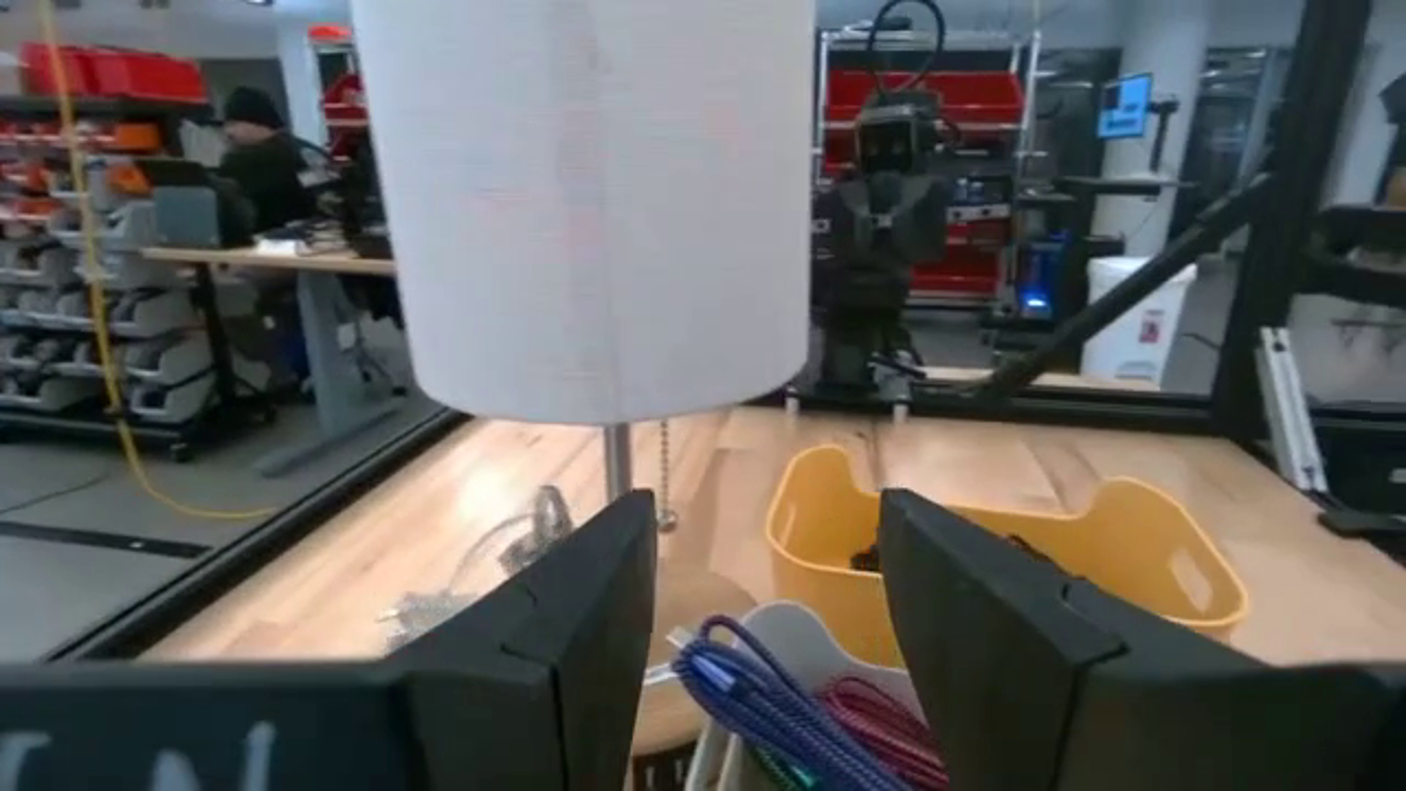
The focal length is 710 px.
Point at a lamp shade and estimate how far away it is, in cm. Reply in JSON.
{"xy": [594, 121], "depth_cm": 19.9}
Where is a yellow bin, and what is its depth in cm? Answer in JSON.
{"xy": [1134, 546], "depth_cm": 38.7}
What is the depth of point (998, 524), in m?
0.423
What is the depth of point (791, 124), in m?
0.232
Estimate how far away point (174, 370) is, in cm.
257.6
